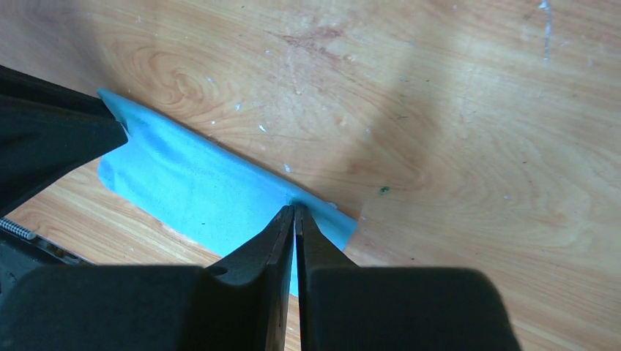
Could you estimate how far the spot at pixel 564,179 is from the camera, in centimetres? About 10.9 centimetres
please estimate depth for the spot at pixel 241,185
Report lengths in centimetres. About 15.5 centimetres
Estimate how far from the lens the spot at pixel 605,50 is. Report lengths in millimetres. About 91 millimetres
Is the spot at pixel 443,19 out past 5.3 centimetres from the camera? Yes
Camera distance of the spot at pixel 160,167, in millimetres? About 167 millimetres
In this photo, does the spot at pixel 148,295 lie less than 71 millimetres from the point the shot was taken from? Yes
